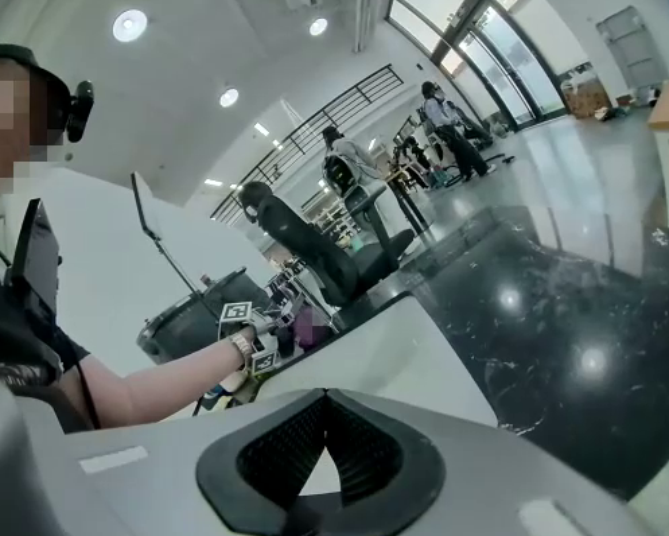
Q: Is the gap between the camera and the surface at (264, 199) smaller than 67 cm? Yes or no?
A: No.
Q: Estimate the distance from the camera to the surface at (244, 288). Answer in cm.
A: 197.8 cm.
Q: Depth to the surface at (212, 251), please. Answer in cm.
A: 269.7 cm.
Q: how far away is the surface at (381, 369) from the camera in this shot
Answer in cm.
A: 27.6 cm.
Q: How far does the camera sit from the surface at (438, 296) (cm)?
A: 30.5 cm.
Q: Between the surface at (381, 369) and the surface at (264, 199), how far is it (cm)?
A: 82.8 cm.
